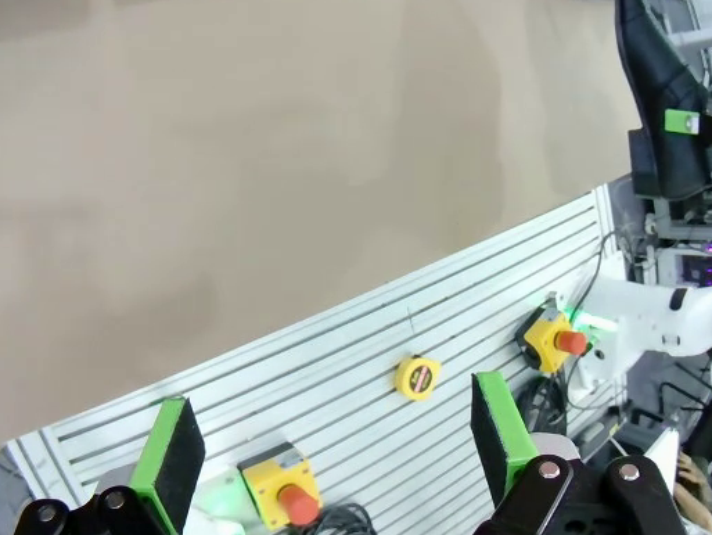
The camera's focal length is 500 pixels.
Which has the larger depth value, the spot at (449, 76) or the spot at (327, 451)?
The spot at (327, 451)

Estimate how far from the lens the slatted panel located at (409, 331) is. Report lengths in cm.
68.5 cm

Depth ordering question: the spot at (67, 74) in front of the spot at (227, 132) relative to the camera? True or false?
True

